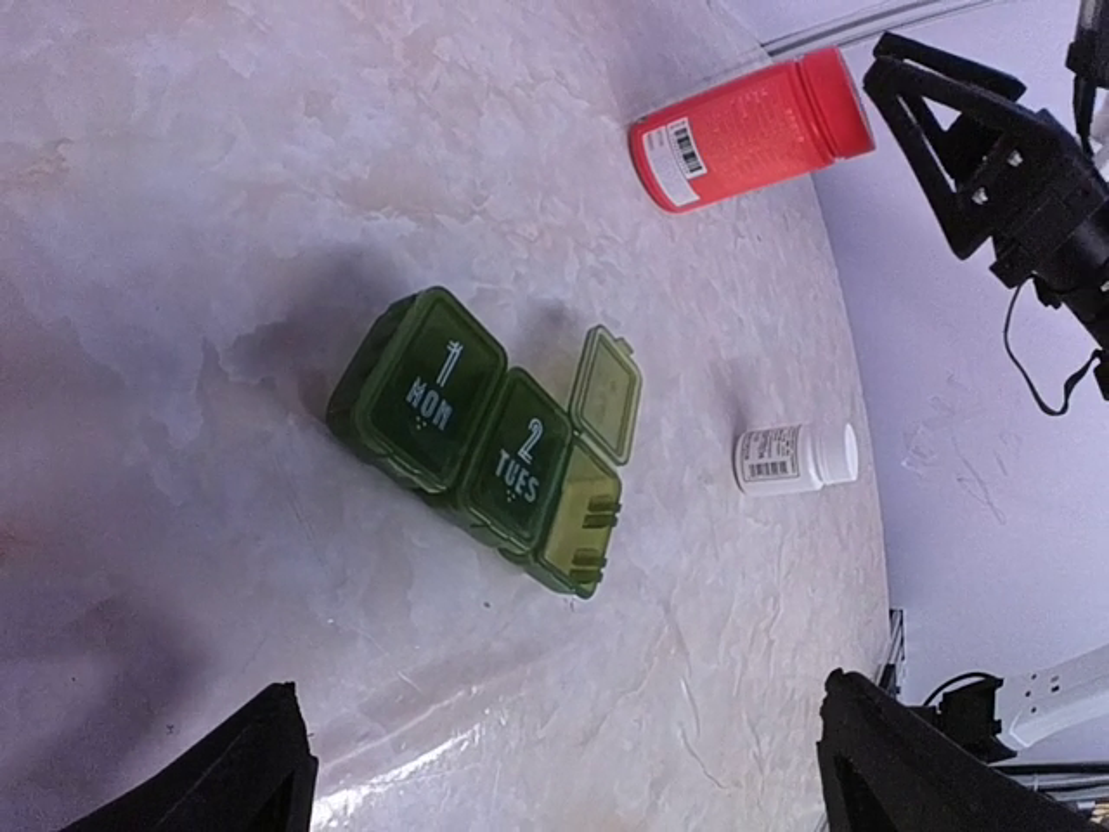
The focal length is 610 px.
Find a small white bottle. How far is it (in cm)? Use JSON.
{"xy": [803, 458], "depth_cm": 27.8}
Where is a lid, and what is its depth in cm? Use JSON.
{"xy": [610, 382], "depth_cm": 19.5}
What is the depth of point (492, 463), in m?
0.138
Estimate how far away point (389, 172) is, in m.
0.157
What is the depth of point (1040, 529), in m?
0.566
